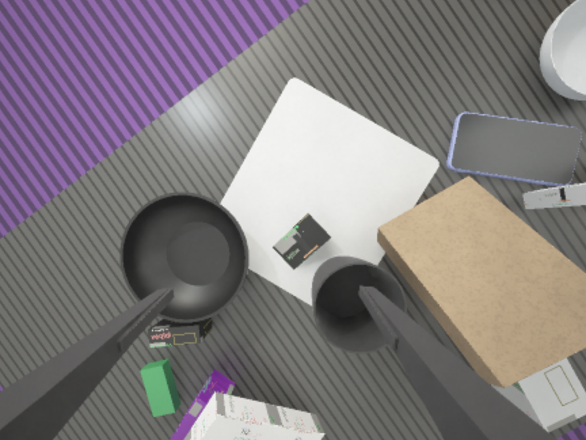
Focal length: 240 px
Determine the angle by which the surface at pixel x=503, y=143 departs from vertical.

90°

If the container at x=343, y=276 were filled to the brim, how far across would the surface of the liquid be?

0.093 metres

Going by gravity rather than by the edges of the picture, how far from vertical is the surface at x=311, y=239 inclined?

72°

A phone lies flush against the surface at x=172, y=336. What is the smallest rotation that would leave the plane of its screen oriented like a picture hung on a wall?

90°

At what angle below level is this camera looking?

88°

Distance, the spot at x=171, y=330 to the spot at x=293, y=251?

0.191 metres

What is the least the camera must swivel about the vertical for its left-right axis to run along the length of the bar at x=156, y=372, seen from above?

76°

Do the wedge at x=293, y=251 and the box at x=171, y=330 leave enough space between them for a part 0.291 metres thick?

nope

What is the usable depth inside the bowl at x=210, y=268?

0.045 metres

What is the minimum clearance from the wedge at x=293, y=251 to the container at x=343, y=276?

0.020 metres

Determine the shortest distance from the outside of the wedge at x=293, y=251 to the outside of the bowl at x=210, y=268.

0.042 metres

